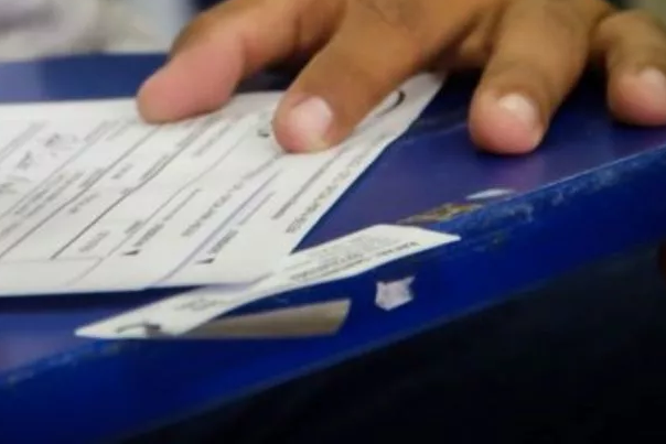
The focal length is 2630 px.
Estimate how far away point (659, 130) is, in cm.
60.3
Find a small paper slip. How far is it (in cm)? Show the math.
Pixel: (272, 284)
Edges: (79, 335), (458, 237)
Size in pixels = sqrt((458 - 79)^2 + (335 - 237)^2) = 391 px
True size ≈ 7.5 cm
Depth = focal length * true size / size in pixels = 2630 * 7.5 / 391 = 50.4 cm
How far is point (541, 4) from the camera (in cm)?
66.9
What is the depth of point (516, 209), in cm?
54.6
